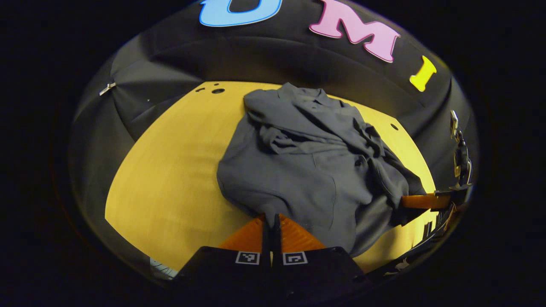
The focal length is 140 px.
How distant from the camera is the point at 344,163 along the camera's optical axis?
25.7 centimetres

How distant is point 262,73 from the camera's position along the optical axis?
1.601 ft

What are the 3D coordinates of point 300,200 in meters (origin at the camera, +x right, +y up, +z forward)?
(0.044, -0.078, 0.200)

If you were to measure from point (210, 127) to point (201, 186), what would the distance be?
0.182m

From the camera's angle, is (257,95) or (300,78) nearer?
(257,95)

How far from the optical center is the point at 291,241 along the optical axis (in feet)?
0.286

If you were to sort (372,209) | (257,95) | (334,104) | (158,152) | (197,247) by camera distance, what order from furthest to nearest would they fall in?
(334,104) → (257,95) → (158,152) → (372,209) → (197,247)

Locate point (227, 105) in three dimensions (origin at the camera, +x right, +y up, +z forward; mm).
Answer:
(-142, 183, 393)

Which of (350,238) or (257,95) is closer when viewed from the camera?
(350,238)

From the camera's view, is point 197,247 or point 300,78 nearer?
point 197,247

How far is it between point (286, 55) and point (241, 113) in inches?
12.68

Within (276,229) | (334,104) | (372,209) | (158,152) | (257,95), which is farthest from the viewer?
(334,104)

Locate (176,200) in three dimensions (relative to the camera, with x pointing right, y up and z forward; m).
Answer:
(-0.167, -0.086, 0.184)

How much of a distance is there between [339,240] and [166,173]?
0.337 meters

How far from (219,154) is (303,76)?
1.626 feet

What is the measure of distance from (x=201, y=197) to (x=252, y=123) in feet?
0.695

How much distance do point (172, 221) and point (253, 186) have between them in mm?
160

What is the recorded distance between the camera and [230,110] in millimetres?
375

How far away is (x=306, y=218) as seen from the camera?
181 mm

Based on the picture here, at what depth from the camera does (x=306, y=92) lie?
20.00 inches

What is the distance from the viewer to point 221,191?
0.204m

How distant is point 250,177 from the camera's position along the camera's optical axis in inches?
8.75

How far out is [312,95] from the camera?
0.503 metres
